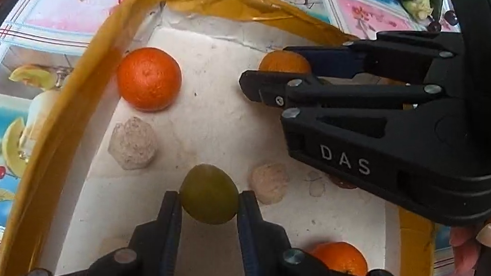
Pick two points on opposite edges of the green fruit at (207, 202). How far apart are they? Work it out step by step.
Actual span ≈ 2.3 cm
Edge pixels: (198, 220), (223, 171)
Apparent span = √((223 - 198)² + (220 - 171)²) = 55 px
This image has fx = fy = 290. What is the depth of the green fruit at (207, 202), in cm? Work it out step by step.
Depth = focal length × actual span / apparent span = 290 × 2.3 / 55 = 12.1 cm
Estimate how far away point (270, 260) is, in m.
0.08
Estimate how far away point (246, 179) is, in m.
0.16
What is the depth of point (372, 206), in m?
0.16
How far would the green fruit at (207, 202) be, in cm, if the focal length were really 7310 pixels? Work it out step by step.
Depth = focal length × actual span / apparent span = 7310 × 2.3 / 55 = 305.7 cm
